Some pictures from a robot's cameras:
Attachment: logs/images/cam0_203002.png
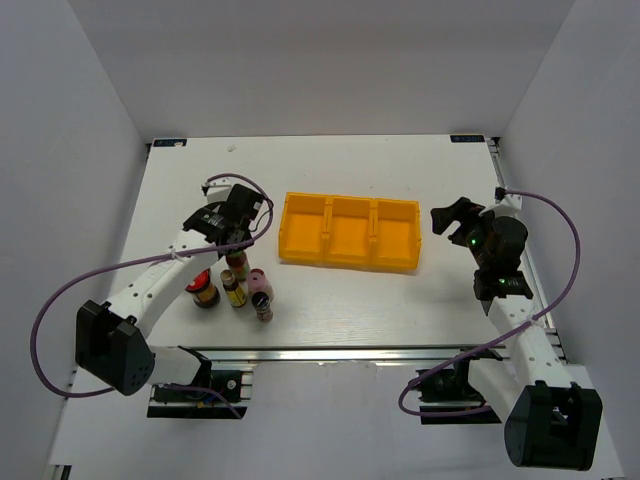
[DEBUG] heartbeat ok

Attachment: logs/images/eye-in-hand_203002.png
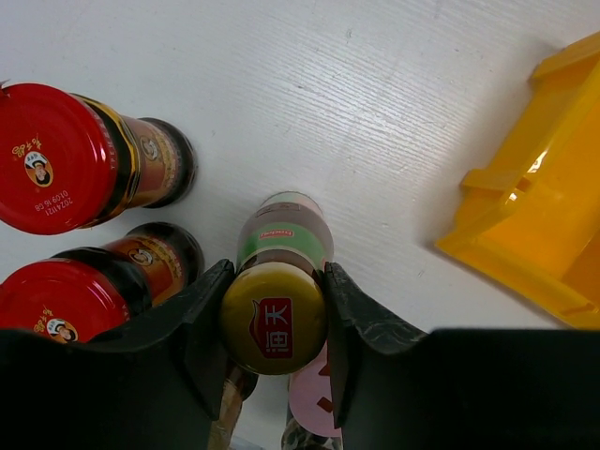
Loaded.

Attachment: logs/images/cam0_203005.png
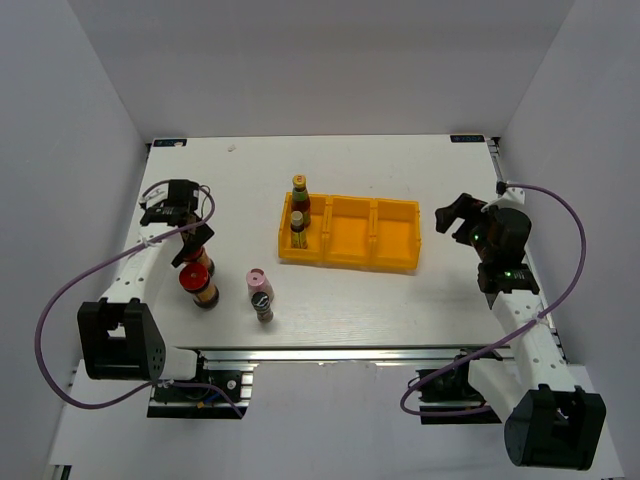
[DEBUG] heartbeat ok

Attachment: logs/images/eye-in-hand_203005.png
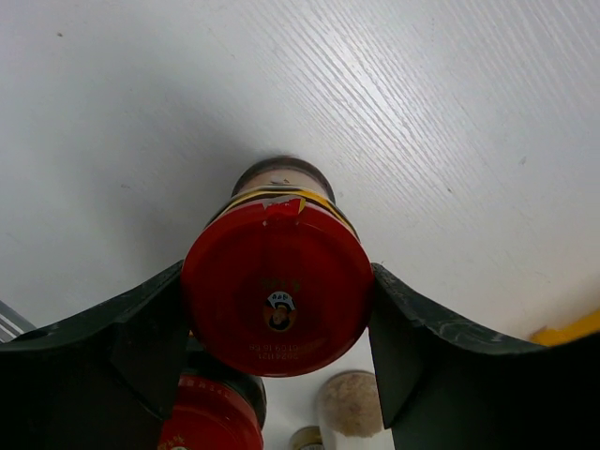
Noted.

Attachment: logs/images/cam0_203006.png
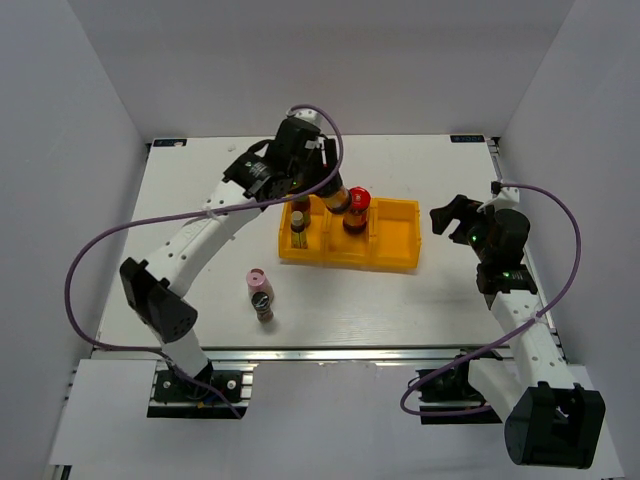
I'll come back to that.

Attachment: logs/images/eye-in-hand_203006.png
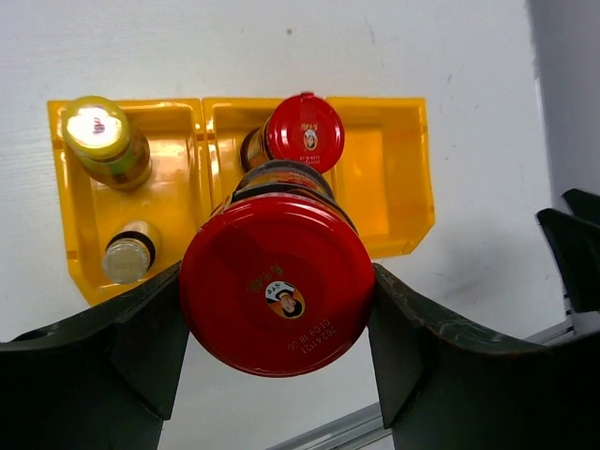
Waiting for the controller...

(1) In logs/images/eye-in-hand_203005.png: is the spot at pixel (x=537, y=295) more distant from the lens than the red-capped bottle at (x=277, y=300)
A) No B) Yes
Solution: B)
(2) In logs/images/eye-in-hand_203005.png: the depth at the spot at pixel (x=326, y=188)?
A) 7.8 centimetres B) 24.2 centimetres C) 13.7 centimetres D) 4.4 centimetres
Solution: B)
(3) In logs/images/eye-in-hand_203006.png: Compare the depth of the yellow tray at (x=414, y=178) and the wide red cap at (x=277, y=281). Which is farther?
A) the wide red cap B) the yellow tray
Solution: B)
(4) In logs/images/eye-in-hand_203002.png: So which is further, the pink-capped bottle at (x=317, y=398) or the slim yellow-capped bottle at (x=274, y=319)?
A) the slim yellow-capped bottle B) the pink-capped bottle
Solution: B)
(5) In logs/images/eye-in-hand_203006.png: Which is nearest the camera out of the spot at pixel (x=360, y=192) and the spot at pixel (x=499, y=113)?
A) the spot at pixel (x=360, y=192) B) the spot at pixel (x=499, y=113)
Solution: A)
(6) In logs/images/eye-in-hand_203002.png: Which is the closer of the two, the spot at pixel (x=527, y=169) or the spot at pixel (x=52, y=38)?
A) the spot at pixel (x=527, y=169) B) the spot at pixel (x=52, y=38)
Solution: A)
